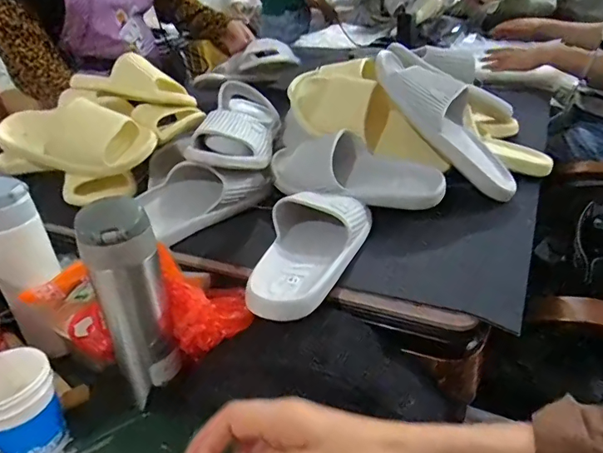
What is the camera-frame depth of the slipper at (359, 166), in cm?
65.5
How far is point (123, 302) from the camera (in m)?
0.45
